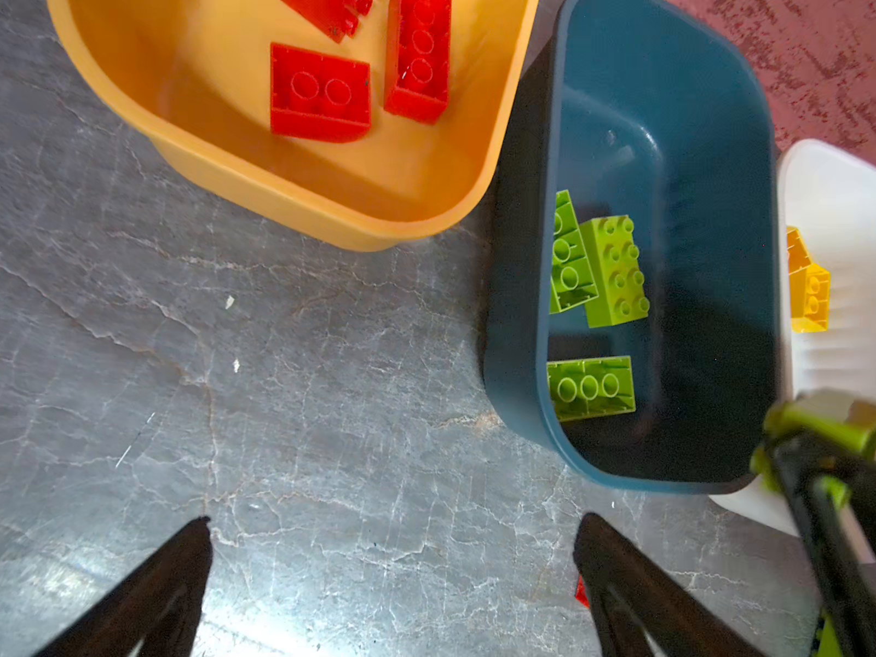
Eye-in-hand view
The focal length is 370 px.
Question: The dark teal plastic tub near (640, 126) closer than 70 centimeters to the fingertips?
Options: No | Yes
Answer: Yes

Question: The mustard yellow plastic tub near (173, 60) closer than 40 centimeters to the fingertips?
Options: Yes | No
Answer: Yes

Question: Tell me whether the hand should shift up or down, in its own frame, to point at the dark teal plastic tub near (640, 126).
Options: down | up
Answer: up

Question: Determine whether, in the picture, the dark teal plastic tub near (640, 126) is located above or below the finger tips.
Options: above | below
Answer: above

